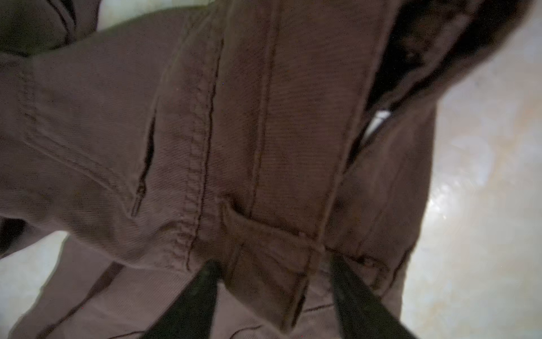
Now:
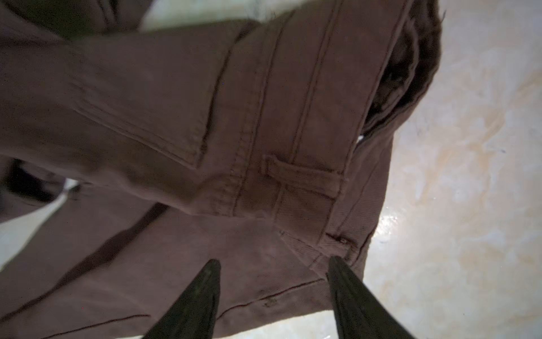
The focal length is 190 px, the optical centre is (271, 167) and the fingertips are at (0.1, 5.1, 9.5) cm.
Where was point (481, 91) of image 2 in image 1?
out of view
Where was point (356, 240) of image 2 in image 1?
[387, 260]
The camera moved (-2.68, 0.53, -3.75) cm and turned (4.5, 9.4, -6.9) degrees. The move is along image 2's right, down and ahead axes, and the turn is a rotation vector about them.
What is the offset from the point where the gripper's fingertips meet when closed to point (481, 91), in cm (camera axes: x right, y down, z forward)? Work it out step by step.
In image 1: out of view, so can't triangulate
Estimated depth: about 13.9 cm
Right of the camera: about 15.5 cm
Down from the camera: about -5.2 cm
From the fingertips = (right, down, depth) - fingertips = (15.5, -5.2, 13.9) - (0.1, 5.1, 9.5) = (15.4, -10.3, 4.4) cm
Between the fingers? no
